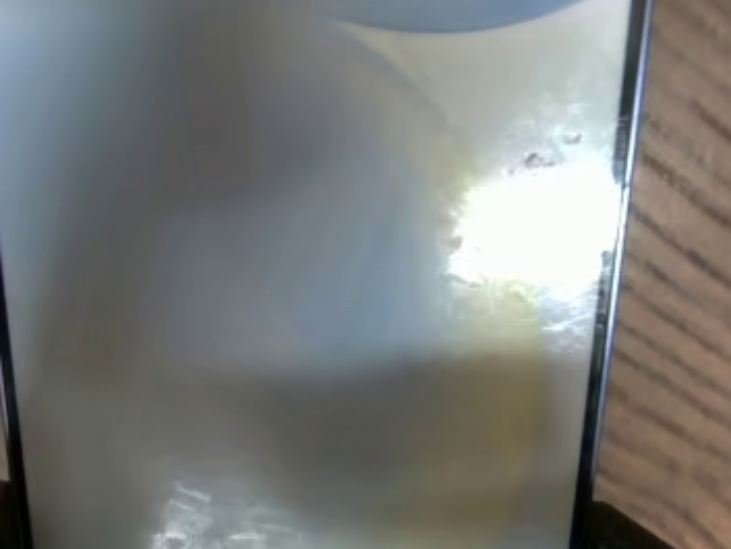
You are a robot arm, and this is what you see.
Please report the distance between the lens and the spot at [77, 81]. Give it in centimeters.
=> 7.2 cm
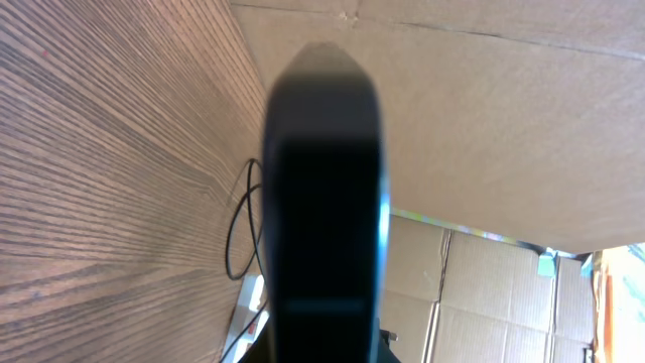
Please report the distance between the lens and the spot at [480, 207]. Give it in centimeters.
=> 74.7 cm
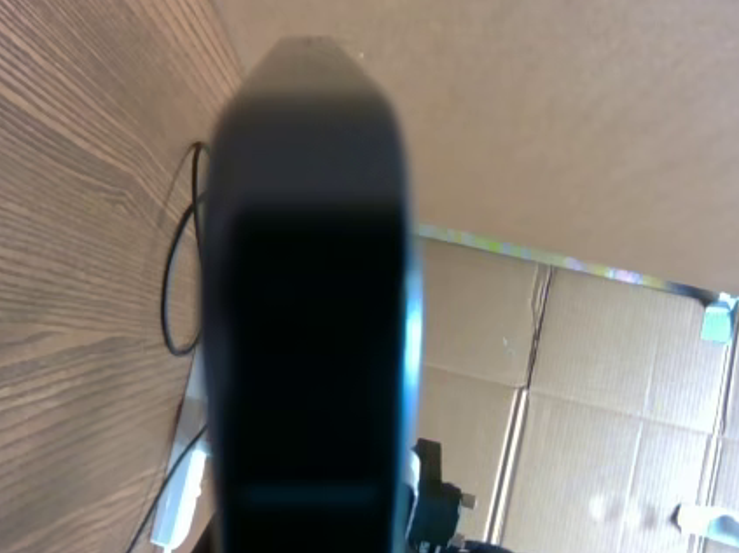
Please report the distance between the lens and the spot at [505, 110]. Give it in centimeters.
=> 51.6 cm
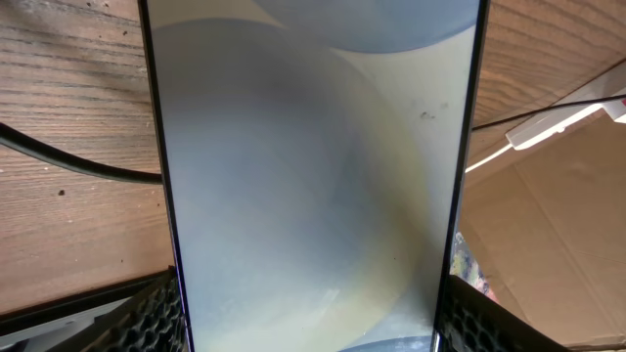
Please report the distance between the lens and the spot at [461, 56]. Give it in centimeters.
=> 7.0 cm
